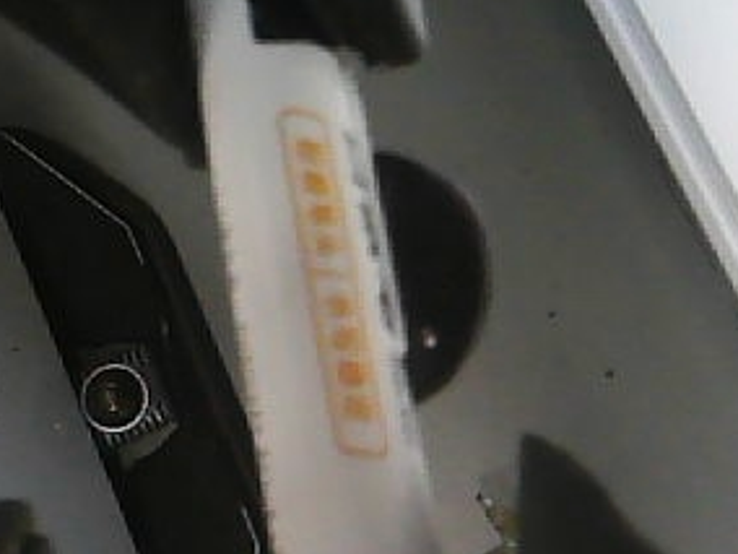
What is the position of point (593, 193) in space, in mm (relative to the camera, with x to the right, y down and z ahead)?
(184, -69, 1073)

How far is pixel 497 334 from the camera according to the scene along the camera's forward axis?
1061mm

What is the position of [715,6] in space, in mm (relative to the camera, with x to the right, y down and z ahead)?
(106, -83, 401)

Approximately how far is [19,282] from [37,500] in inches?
6.88

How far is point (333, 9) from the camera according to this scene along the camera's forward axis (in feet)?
0.396

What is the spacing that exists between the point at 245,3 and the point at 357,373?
38mm

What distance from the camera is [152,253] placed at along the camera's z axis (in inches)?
39.88

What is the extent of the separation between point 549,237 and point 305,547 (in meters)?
0.973

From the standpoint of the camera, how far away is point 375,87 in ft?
3.583

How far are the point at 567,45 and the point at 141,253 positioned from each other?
39.9 centimetres

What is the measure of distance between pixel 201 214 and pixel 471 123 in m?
0.241

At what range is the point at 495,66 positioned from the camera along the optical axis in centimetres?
109.1

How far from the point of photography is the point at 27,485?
0.773m

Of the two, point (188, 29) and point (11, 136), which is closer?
point (188, 29)

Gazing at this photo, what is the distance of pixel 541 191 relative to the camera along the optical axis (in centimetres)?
107.5

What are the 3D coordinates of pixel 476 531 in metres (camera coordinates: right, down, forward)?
(0.085, 0.203, 1.041)

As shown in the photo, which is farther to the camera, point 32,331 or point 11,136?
point 11,136

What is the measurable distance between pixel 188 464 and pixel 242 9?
2.765 feet

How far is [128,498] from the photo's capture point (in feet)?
2.973

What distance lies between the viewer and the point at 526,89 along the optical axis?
42.81 inches

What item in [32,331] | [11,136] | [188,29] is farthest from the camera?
[11,136]

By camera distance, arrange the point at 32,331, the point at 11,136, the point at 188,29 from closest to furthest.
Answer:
1. the point at 188,29
2. the point at 32,331
3. the point at 11,136
